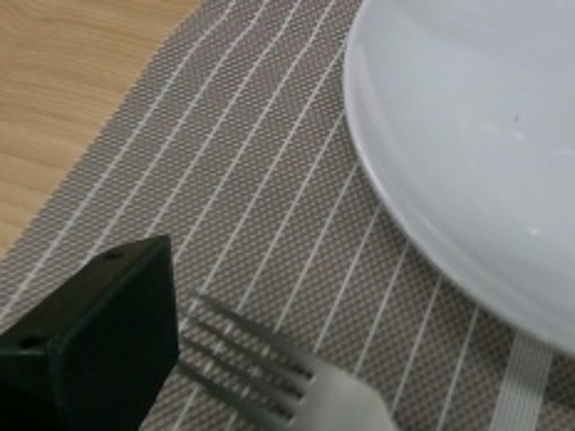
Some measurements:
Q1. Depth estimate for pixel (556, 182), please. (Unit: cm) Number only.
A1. 16.5

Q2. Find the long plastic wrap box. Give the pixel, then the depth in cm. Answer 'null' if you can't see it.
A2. null

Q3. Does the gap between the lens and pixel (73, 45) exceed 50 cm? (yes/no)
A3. No

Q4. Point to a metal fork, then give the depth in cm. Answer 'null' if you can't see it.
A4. (348, 419), 13.7 cm

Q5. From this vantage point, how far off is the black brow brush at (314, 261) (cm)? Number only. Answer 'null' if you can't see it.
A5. null

